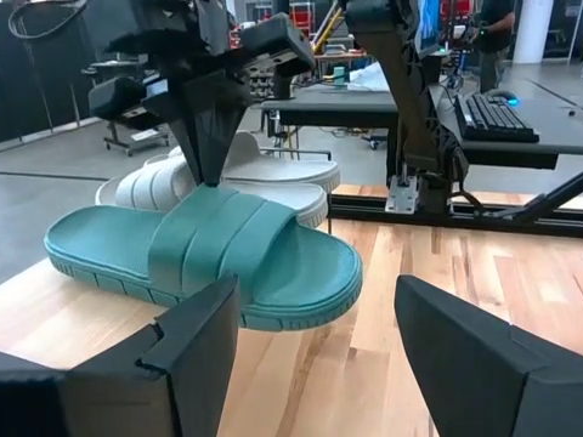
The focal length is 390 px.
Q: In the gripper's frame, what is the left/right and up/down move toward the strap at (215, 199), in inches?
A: Shift 2.3in left and 1.1in down.
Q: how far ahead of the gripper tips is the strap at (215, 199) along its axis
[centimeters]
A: Looks like 17.9cm.
